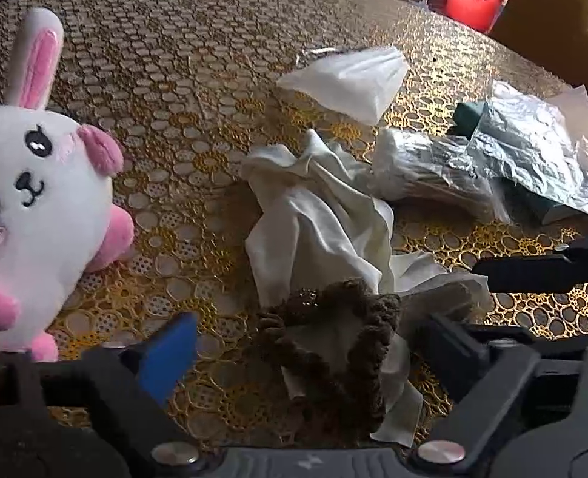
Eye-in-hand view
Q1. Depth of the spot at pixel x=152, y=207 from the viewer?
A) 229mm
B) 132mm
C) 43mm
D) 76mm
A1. A

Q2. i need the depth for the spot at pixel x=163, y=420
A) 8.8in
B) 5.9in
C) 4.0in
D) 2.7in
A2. D

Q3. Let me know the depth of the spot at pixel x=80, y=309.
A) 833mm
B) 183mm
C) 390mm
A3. B

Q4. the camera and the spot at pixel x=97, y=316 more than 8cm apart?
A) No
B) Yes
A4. B

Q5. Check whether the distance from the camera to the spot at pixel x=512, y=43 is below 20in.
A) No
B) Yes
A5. A

